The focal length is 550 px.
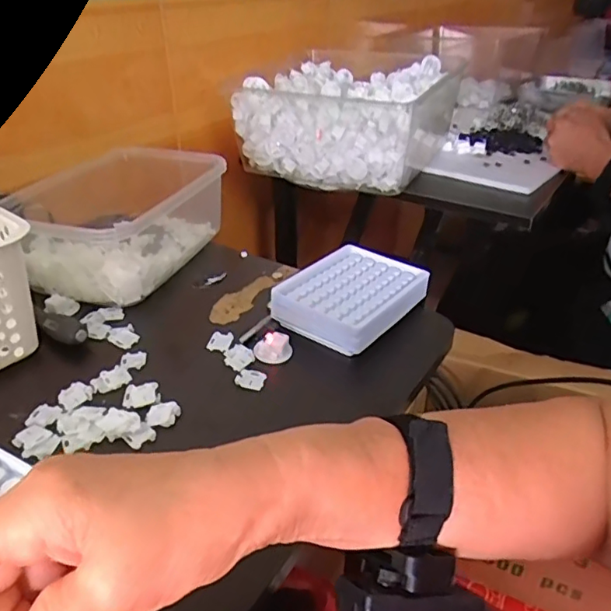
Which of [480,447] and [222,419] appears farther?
[222,419]

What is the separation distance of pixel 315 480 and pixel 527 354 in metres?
0.621

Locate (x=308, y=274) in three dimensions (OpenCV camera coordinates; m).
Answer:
(0.003, -0.031, 0.535)

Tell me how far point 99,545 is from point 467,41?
131.8 centimetres

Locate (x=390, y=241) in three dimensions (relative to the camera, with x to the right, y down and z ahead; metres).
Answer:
(0.160, -0.121, 1.030)

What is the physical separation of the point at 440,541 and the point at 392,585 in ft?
0.108

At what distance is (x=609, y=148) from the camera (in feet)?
2.785

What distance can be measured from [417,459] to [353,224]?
81.0 centimetres

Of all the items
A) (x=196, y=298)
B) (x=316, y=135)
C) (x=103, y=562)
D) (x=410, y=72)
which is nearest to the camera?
(x=103, y=562)

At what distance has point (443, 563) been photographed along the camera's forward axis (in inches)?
10.36

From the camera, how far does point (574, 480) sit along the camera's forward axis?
0.914 ft

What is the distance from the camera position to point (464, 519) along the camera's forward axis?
26.9cm

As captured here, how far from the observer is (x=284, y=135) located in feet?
2.544

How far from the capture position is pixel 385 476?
0.823ft

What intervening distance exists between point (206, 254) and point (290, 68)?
1.476ft

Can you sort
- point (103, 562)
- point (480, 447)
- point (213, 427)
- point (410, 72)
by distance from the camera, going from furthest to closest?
point (410, 72) → point (213, 427) → point (480, 447) → point (103, 562)

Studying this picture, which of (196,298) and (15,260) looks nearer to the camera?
(15,260)

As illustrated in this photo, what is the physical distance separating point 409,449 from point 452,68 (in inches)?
46.33

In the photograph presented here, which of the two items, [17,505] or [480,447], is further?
[480,447]

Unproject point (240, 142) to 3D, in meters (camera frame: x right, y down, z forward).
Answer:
(-0.098, -0.246, 0.826)

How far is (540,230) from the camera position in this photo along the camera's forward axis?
92.8cm

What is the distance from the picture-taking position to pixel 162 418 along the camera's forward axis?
40.8 cm

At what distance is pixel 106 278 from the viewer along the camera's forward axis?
0.531 m
